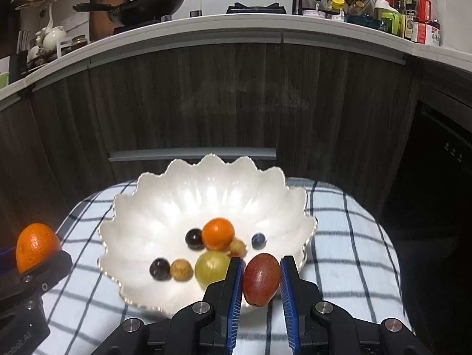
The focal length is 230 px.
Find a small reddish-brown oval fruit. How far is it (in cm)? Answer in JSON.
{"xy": [261, 279], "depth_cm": 11.1}
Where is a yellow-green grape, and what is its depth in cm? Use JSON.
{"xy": [211, 267], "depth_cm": 24.2}
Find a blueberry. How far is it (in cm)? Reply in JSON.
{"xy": [258, 240], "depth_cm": 30.8}
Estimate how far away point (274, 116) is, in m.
0.609
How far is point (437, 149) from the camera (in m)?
0.448
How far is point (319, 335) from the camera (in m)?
0.068
